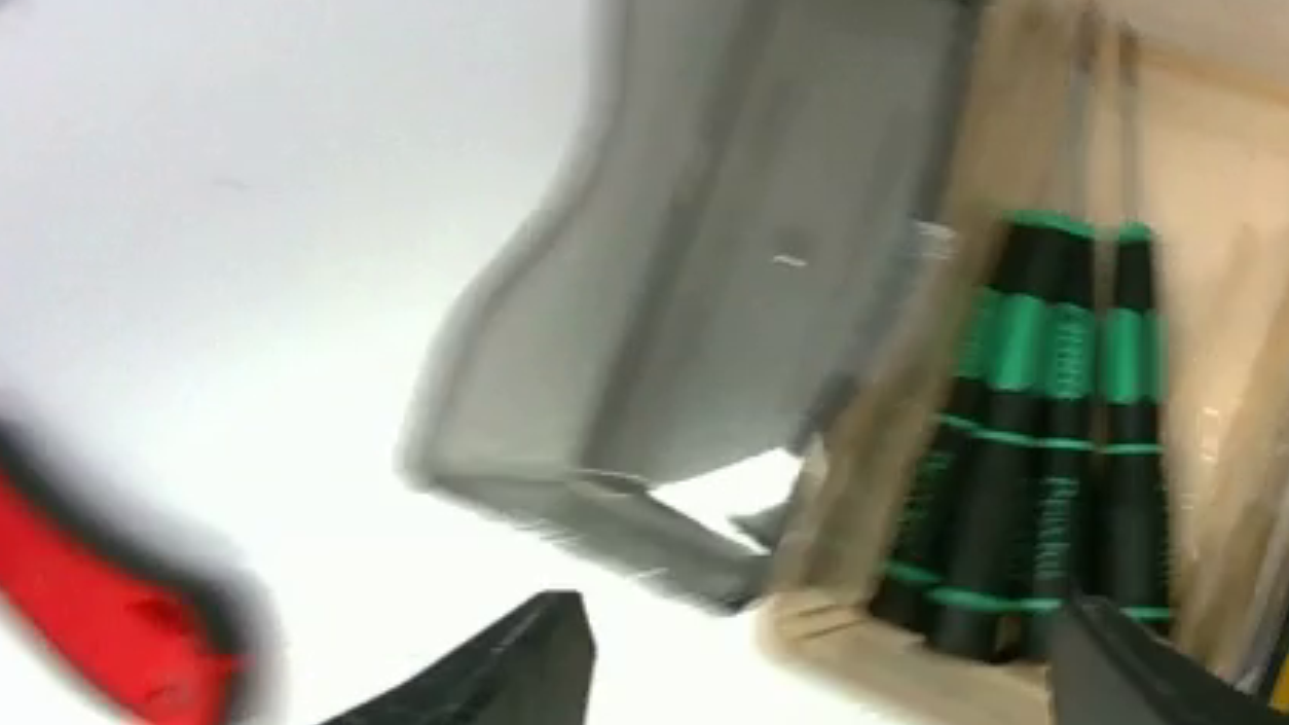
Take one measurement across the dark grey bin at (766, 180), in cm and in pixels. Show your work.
True span: about 8.0 cm
Edge pixels: (586, 110), (924, 238)
Span in pixels = sqrt((924 - 586)^2 + (238 - 110)^2) = 361 px
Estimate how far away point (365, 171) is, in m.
0.33
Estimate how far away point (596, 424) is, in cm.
30.5
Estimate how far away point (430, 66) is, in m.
0.33
